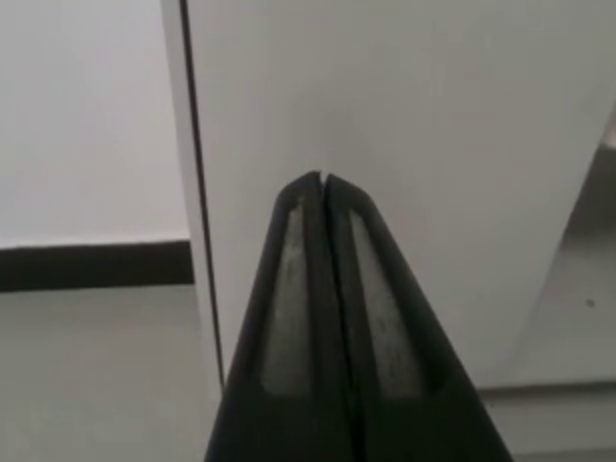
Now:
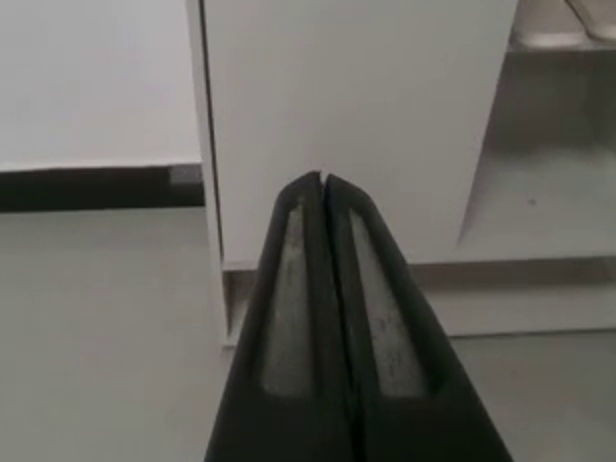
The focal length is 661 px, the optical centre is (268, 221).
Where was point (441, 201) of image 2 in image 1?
[491, 329]
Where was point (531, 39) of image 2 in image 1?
[614, 140]
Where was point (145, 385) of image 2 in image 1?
out of view
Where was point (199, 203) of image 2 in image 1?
[189, 278]
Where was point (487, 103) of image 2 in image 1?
[558, 225]
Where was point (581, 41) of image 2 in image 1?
out of view
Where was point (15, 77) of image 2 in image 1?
out of view
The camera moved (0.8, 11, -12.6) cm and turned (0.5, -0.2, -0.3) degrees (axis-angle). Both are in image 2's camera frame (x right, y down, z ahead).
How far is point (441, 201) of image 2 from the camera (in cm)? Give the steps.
Same point in image 1: (491, 329)
Lens distortion: small
Without the rotation = (491, 329) rotated by (-0.5, 0.2, 0.3) degrees = (493, 336)
Disparity in y = 336 - 201 = 135 px
Pixels from centre = 336 - 221 = 115 px
Depth = (focal length * move down - pixels from centre * move ahead) / disparity = (661 * 11 - 115 * (-12.6)) / 135 = (7271 - (-1449)) / 135 = 8720 / 135 = 64.6 cm
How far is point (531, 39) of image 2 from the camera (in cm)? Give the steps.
Same point in image 1: (614, 140)
Lens distortion: small
Without the rotation = (614, 140) rotated by (-0.5, 0.2, 0.3) degrees = (617, 148)
Disparity in y = 148 - 39 = 109 px
Pixels from centre = 148 - 221 = -73 px
Depth = (focal length * move down - pixels from centre * move ahead) / disparity = (661 * 11 - (-73) * (-12.6)) / 109 = (7271 - 919.8) / 109 = 6351.2 / 109 = 58.3 cm
